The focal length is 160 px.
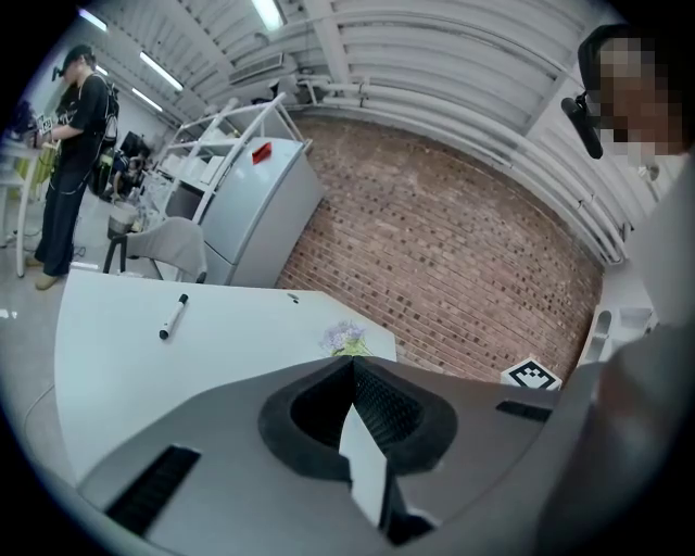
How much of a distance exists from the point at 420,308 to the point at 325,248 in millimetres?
938

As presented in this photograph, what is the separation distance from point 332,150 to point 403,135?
762 mm

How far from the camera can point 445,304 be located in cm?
117.4

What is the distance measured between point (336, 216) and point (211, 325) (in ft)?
4.29

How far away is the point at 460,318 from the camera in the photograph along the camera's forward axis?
3.733 feet

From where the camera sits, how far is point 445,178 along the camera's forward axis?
1.24 m

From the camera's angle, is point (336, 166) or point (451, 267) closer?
point (451, 267)

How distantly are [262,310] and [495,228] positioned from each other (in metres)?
1.76

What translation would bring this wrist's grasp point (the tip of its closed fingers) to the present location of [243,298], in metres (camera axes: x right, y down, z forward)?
(-0.349, 0.021, 0.360)

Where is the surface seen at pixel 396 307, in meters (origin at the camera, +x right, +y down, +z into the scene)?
(0.368, 0.259, 1.247)

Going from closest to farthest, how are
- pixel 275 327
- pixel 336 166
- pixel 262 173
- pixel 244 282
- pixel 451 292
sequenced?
pixel 275 327
pixel 262 173
pixel 244 282
pixel 451 292
pixel 336 166

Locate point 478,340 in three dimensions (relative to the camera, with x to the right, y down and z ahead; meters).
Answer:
(1.049, 0.538, 1.089)

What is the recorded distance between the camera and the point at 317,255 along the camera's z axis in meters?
1.41

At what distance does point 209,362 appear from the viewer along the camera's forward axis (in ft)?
0.66

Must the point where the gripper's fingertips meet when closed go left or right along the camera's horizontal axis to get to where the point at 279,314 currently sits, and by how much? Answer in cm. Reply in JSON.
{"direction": "left", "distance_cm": 24.2}

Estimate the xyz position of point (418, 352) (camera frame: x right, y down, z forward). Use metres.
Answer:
(0.545, 0.618, 1.179)

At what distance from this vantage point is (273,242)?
1.12 meters

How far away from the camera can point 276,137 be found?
1236 mm

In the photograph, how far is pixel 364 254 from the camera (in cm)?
133.5

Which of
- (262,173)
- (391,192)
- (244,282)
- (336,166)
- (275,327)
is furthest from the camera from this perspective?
(336,166)

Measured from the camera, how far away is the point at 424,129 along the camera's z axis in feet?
4.09

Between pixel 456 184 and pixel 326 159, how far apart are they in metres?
1.30

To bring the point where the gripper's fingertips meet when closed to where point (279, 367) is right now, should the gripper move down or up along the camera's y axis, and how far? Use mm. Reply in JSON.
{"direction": "down", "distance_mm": 135}

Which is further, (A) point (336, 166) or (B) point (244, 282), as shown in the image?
(A) point (336, 166)

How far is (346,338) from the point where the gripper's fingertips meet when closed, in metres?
0.35

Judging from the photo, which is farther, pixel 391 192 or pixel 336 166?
pixel 336 166

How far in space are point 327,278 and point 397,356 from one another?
86.7 centimetres
